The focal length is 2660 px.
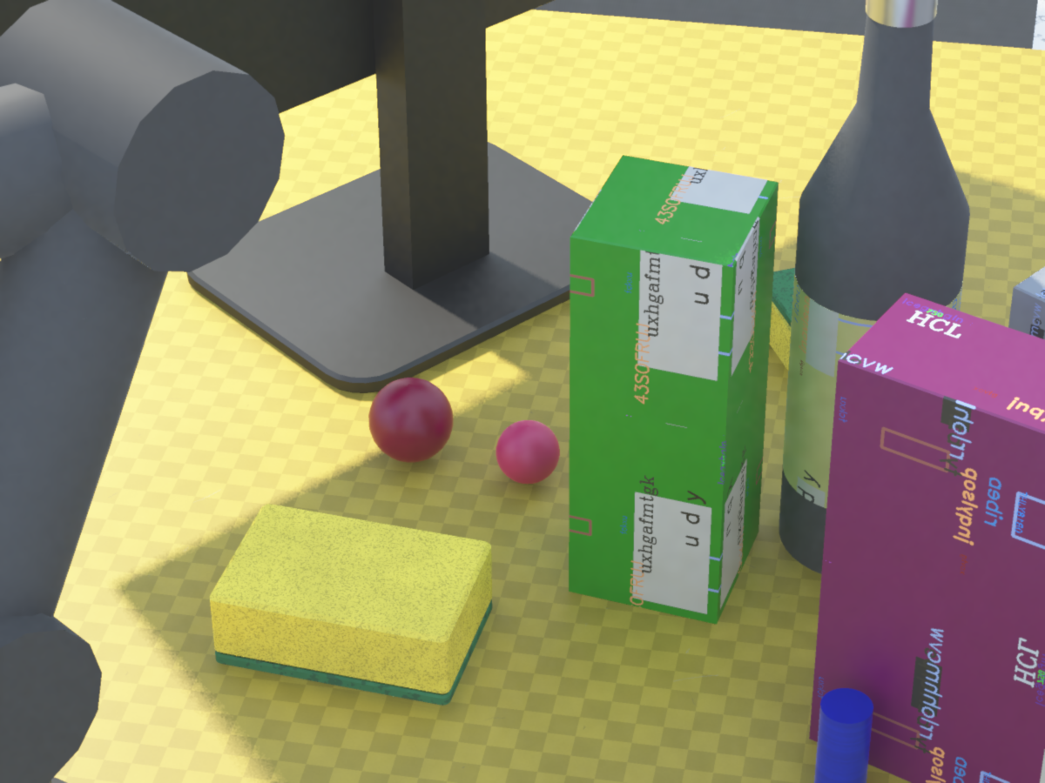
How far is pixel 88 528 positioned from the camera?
4.285 ft

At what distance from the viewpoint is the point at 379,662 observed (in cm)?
119.5

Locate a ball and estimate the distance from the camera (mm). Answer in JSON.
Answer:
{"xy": [528, 451], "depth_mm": 1312}

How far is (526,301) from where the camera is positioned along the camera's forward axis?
57.02 inches

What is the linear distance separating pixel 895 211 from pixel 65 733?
0.42 metres

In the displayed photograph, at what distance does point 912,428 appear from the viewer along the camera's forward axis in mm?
1056

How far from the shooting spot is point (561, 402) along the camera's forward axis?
54.69 inches

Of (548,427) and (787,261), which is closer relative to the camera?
(548,427)

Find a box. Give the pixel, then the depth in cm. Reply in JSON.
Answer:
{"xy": [669, 384], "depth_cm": 117.4}

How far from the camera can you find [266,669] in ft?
3.99

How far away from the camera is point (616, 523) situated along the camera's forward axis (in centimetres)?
122.9

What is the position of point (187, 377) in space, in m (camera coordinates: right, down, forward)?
(-0.177, -0.008, 1.410)

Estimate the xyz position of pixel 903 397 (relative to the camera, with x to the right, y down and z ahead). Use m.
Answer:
(0.150, 0.002, 1.051)

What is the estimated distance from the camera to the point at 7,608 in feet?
3.25

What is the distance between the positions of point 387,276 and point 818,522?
0.33 metres

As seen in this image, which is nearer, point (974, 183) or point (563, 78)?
point (974, 183)

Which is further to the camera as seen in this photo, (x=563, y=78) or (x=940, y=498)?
(x=563, y=78)

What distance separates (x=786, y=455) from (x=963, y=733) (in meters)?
0.19

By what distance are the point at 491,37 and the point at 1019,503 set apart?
755 mm
